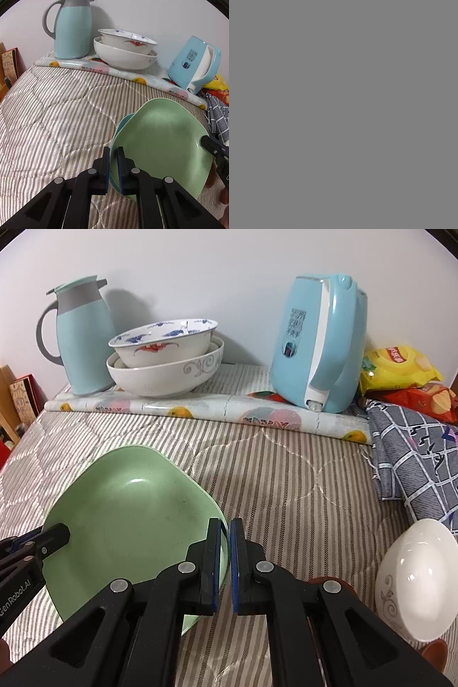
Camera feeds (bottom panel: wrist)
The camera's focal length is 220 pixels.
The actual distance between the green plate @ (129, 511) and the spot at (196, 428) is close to 164 millimeters.
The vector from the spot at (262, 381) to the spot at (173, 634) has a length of 387 millimeters.
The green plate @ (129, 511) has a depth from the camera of 155 millimeters.
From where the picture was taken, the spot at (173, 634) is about 43 millimeters away.
